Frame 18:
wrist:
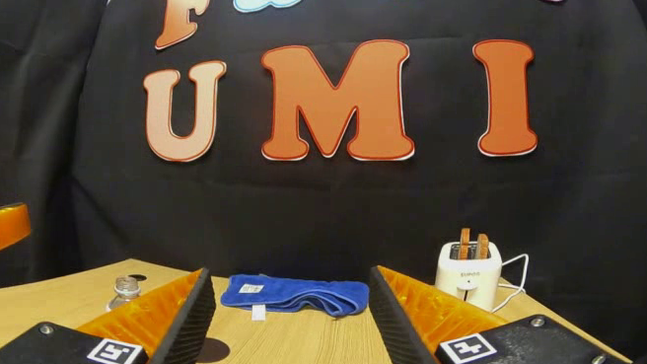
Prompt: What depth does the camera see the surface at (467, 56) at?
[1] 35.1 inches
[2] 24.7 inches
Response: 2

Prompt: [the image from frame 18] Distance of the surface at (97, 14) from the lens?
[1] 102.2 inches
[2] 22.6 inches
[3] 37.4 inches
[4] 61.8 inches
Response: 3

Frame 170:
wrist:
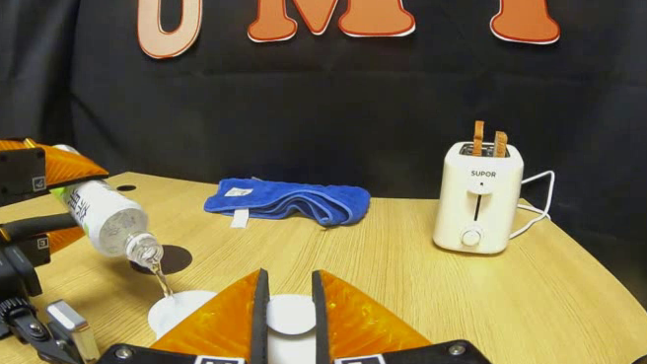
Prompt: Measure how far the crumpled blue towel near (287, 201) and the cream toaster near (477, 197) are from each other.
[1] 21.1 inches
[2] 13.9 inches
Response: 2

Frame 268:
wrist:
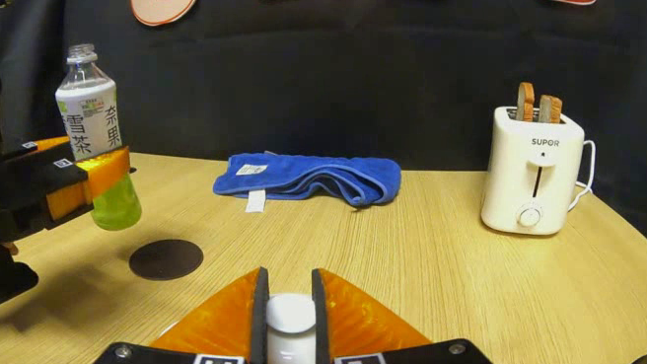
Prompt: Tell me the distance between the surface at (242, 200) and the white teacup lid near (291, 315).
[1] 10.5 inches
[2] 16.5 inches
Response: 2

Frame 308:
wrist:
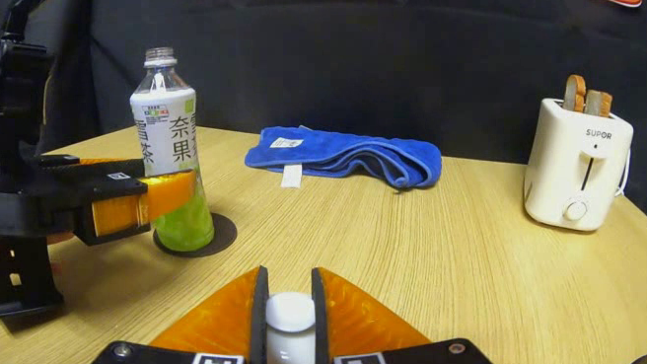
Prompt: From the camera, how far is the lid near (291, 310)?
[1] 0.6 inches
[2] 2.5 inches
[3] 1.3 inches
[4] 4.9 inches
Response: 4

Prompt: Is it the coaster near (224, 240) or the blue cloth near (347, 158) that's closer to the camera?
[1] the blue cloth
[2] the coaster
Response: 2

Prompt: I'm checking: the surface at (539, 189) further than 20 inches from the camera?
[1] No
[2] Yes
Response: 1

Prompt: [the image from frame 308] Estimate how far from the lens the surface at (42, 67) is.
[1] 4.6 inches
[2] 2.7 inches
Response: 1

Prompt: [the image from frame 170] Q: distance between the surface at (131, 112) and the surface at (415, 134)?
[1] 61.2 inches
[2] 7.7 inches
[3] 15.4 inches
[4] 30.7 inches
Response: 4

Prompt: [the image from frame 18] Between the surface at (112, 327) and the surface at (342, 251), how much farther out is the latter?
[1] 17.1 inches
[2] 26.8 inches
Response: 2

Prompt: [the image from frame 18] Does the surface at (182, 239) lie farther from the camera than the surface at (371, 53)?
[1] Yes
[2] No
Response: 1

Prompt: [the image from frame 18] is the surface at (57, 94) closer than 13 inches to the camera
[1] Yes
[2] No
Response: 2

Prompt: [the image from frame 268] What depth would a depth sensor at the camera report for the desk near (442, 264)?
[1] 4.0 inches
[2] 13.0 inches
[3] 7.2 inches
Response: 2

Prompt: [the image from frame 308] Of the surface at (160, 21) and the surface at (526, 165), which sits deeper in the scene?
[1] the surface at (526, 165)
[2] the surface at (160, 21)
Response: 2

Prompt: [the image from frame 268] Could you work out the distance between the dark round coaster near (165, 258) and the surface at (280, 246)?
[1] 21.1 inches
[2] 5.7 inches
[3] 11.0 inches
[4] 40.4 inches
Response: 2

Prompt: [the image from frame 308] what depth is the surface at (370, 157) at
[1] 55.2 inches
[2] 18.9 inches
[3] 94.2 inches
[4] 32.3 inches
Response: 2

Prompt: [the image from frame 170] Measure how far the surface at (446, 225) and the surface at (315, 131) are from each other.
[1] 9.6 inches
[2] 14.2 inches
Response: 2

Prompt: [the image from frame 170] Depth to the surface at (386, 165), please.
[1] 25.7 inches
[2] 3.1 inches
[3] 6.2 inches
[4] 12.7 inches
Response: 1

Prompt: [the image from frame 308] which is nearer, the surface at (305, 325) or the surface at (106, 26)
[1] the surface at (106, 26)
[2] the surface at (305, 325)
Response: 2

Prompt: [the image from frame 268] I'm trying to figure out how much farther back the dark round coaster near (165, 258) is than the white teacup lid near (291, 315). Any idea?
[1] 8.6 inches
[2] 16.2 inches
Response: 1

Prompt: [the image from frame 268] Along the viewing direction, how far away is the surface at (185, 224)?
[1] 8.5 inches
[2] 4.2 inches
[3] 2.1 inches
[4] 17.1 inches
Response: 4

